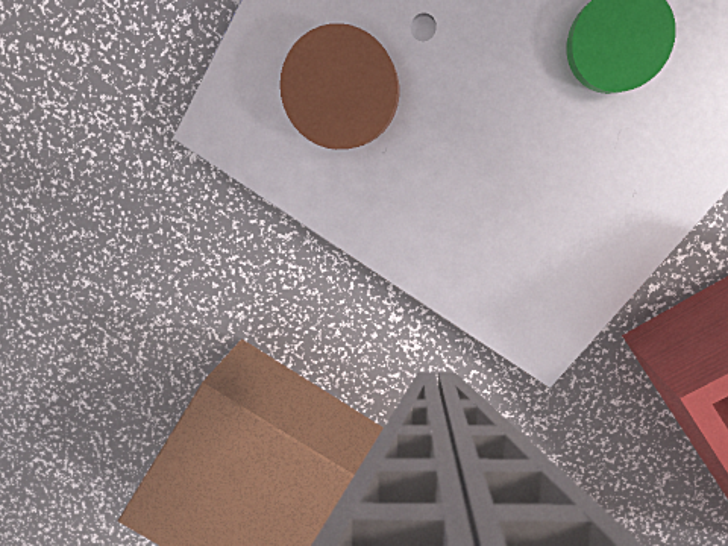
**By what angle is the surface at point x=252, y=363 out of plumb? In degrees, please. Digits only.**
0

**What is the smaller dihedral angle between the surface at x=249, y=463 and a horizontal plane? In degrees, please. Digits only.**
0

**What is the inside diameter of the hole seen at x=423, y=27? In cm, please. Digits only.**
1

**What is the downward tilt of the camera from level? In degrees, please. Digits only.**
72

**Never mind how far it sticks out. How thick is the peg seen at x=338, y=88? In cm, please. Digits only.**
4

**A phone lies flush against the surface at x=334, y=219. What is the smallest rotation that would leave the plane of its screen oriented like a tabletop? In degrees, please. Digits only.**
0

